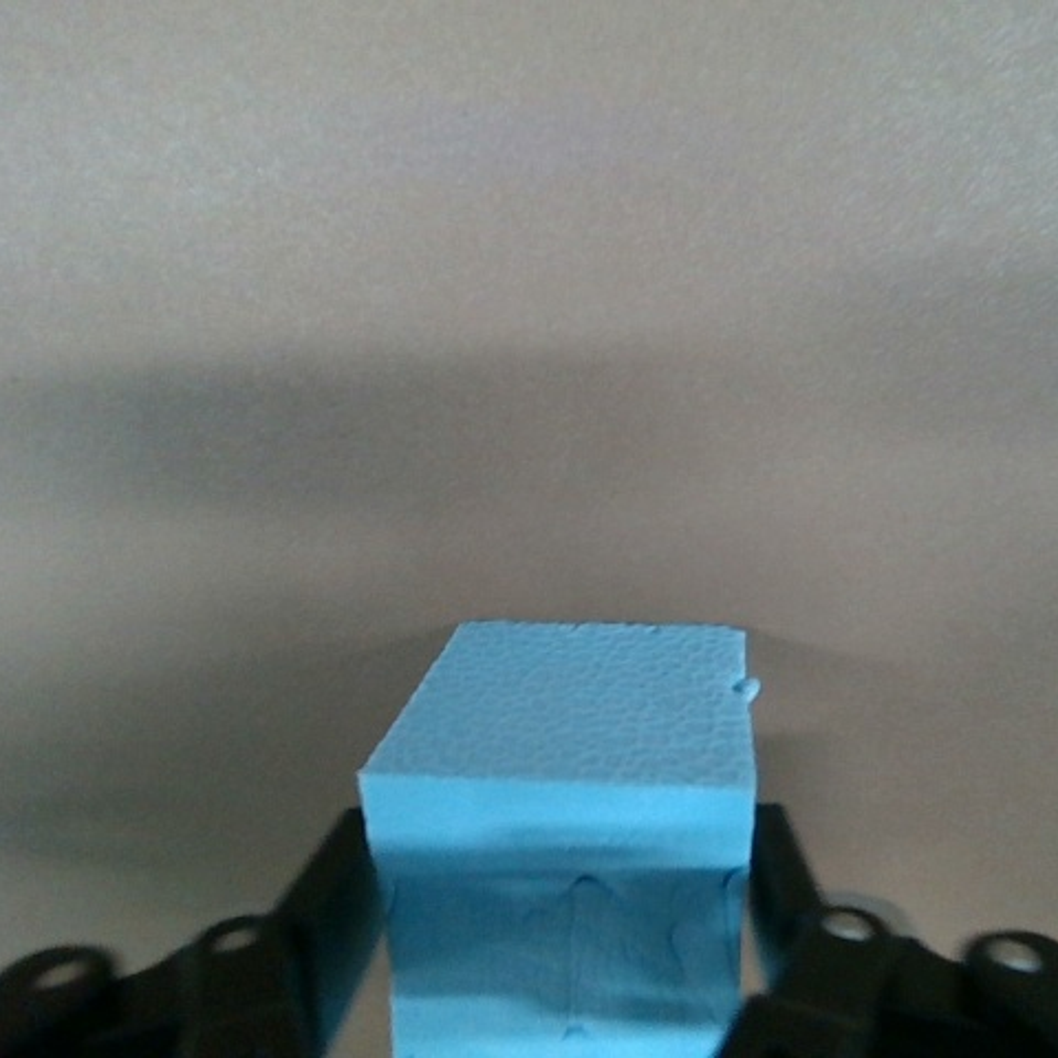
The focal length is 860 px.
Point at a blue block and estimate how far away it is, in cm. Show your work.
Location: (560, 781)
Opposite edges: (369, 839), (750, 839)
Apparent size = 750 − 369 = 381 px
True size ≈ 5.5 cm
Distance = focal length × true size / apparent size = 860 × 5.5 / 381 = 12.4 cm
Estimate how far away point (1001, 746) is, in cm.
17.1
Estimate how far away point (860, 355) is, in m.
0.152
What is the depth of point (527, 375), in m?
0.159
